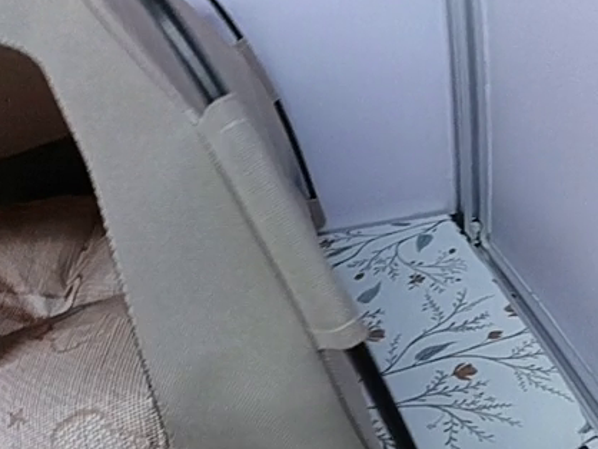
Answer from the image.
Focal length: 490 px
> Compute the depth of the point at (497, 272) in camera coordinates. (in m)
The depth is 0.458 meters.
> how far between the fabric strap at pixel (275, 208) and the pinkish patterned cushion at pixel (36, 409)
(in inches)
Looks like 5.7 inches.
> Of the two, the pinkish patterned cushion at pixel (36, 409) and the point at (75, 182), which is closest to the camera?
Pretty sure it's the pinkish patterned cushion at pixel (36, 409).
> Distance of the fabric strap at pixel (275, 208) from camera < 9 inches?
yep
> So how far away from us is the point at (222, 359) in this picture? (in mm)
It's roughly 135 millimeters from the lens.
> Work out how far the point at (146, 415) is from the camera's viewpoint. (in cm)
About 17.1 centimeters from the camera.
